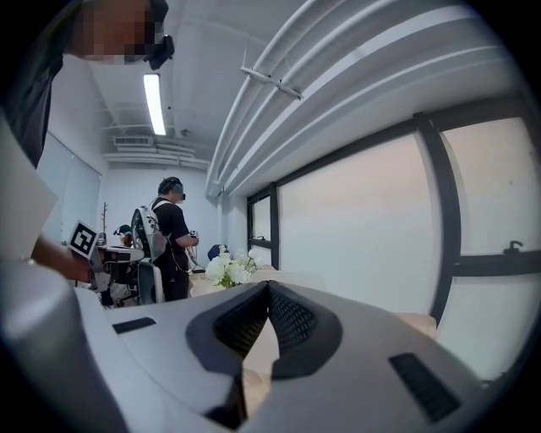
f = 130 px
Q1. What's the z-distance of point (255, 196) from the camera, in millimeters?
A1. Roughly 2166 mm.

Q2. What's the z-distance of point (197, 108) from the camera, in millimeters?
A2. Roughly 1578 mm.

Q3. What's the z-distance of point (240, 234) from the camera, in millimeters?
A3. Roughly 2311 mm.

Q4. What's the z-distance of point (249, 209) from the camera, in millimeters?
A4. Roughly 2384 mm.

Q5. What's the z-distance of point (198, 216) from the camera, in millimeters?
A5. Roughly 2683 mm.

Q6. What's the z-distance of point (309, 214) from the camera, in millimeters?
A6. Roughly 1233 mm.

